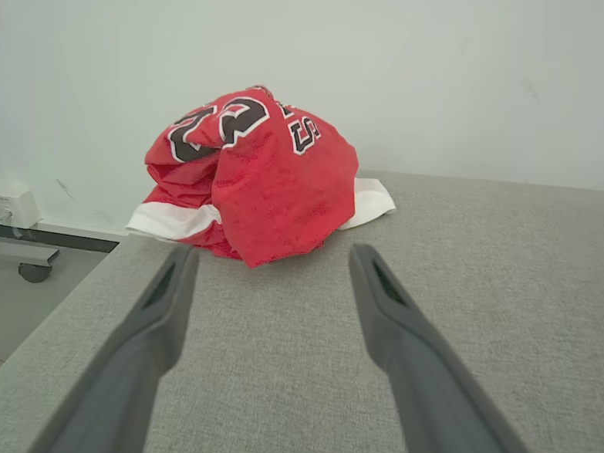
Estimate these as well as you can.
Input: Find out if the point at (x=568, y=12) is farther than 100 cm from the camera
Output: No.
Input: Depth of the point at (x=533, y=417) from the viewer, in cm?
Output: It's 20.9 cm away.
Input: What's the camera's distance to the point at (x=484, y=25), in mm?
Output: Depth: 557 mm.
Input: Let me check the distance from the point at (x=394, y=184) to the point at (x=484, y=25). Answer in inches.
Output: They're about 12.1 in apart.
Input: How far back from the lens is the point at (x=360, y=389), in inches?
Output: Looks like 8.7 in.
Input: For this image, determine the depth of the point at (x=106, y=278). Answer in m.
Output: The point at (x=106, y=278) sits about 0.316 m away.
